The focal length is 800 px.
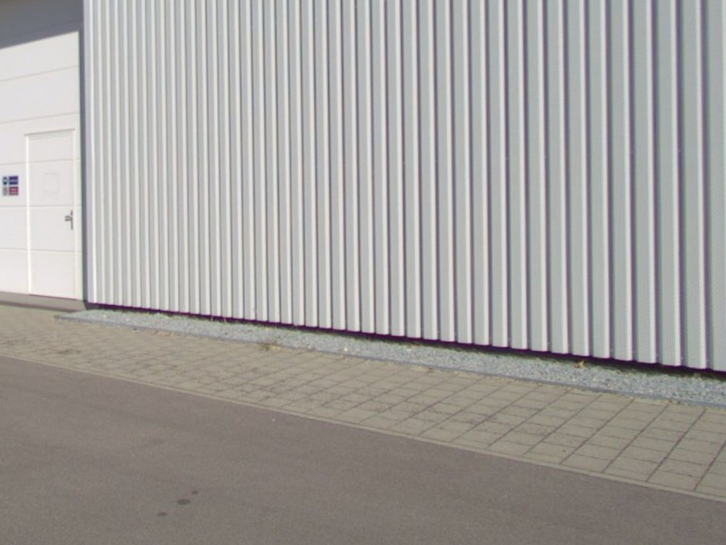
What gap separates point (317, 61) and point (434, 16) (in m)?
1.18

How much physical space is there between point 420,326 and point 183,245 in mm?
2792

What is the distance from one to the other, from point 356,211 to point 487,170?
49.0 inches

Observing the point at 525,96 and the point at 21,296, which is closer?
the point at 525,96

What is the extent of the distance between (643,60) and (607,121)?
0.47 m

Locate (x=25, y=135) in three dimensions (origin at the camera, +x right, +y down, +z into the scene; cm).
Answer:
(-477, -187, 1070)

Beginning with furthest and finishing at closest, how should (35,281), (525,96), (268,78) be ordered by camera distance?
(35,281) → (268,78) → (525,96)

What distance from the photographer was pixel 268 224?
7860 millimetres

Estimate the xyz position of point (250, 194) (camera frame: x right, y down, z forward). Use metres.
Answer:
(-1.12, -0.74, 7.92)

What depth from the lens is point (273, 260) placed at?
785cm

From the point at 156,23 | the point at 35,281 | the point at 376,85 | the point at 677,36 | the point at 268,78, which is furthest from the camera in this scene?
the point at 35,281

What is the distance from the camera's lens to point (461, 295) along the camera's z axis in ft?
22.8

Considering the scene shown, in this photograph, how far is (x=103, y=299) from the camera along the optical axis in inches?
358

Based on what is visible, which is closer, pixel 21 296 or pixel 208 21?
pixel 208 21

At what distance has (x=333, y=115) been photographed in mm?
7416

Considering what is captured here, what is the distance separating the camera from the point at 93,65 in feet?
29.4

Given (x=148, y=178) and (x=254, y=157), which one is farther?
(x=148, y=178)

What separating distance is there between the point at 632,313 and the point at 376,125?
249cm

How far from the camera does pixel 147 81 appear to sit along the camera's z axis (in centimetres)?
854

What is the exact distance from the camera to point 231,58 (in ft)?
26.0

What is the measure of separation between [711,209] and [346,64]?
10.1ft

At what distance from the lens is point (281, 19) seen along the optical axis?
297 inches

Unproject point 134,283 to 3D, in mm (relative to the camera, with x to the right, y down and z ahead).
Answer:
(-2563, 140, 8828)
